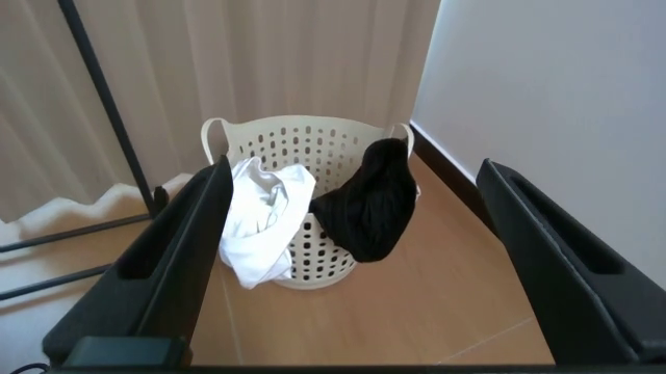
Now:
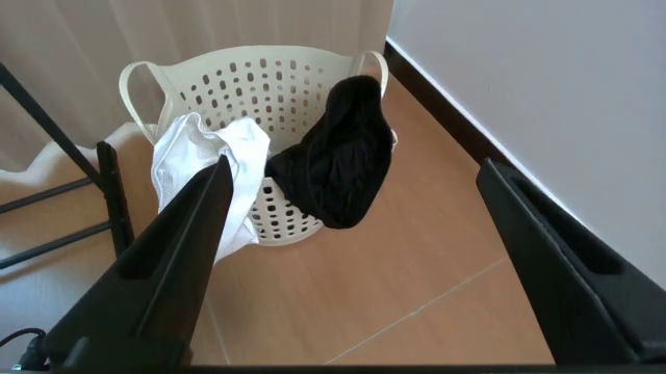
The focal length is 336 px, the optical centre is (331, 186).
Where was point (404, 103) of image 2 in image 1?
[424, 176]
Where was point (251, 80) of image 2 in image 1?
[296, 143]
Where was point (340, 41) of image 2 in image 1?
[371, 120]
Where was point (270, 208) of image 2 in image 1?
[305, 245]
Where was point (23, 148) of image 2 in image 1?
[96, 184]
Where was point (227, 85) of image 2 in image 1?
[276, 145]
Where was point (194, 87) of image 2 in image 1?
[250, 143]
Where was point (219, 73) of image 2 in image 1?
[271, 134]
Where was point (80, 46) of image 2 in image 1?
[163, 107]
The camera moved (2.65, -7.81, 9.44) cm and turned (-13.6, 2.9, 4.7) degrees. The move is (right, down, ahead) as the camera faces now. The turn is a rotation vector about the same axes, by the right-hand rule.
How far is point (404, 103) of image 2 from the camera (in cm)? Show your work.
Same point in image 1: (424, 176)
Lens distortion: small
Corrected for the turn = (424, 176) rotated by (13.6, -2.9, -4.7) degrees = (405, 88)
Disparity in y = 88 - 103 = -15 px
Pixels from centre = 88 - 186 = -98 px
Depth = (focal length * move down - pixels from centre * move ahead) / disparity = (336 * (-7.81) - (-98) * 9.44) / (-15) = (-2624.16 - (-925.12)) / (-15) = -1699.04 / (-15) = 113.3 cm
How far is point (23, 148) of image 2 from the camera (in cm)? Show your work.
Same point in image 1: (96, 184)
Lens distortion: too large to triangulate
Depth: about 85.4 cm
